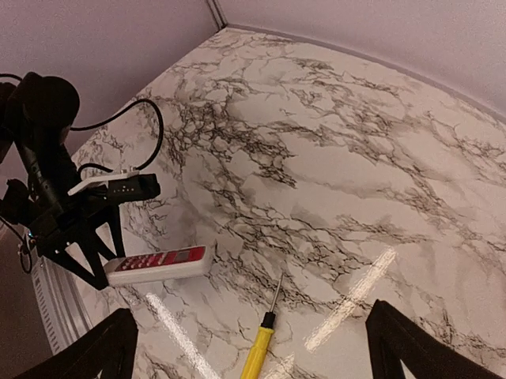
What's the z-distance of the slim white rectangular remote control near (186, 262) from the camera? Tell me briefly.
I'd estimate 26.5 centimetres.
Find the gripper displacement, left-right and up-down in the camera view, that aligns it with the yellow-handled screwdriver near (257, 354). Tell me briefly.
Jog 1.0 centimetres right and 19.5 centimetres down.
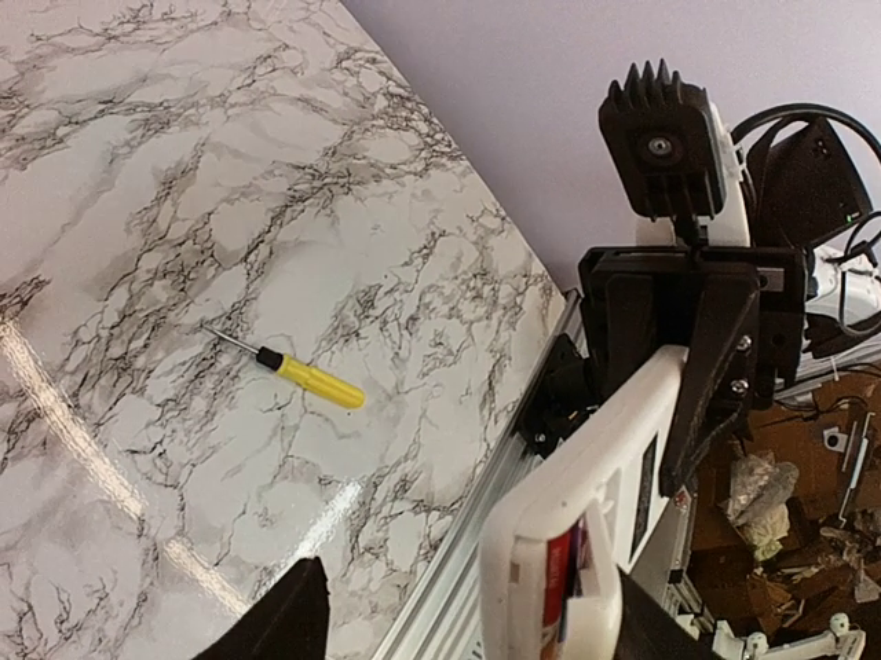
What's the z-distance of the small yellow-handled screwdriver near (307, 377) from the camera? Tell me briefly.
I'd estimate 35.9 centimetres.
